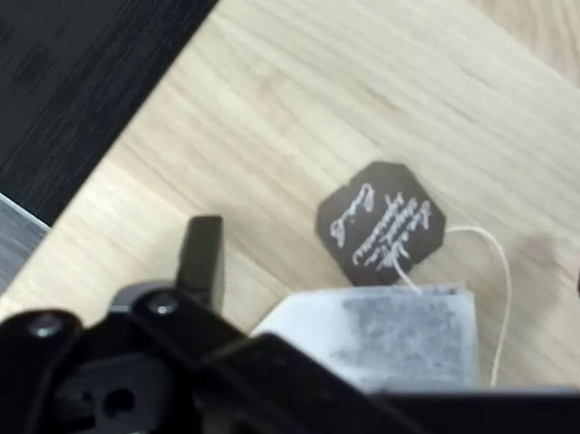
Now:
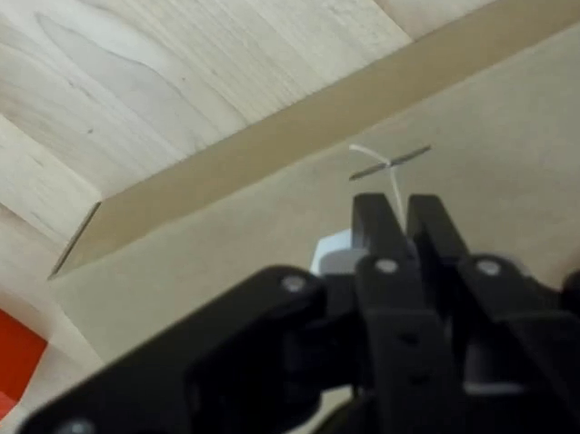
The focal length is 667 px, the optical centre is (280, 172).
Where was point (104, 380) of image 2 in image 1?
on the gripper
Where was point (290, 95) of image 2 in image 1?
out of view
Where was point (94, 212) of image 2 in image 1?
out of view
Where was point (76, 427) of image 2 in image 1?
on the gripper
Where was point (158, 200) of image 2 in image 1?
out of view
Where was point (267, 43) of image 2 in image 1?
out of view
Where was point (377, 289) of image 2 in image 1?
on the gripper
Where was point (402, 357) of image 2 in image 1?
on the gripper
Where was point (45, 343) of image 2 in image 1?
out of view
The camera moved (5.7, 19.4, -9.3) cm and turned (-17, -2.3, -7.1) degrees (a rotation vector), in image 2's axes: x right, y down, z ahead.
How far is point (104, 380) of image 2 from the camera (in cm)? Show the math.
In image 1: it moves with the camera, so can't triangulate
Depth by eye ≈ 9.4 cm
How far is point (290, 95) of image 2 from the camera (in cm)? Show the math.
In image 1: out of view, so can't triangulate
Depth by eye ≈ 33.6 cm
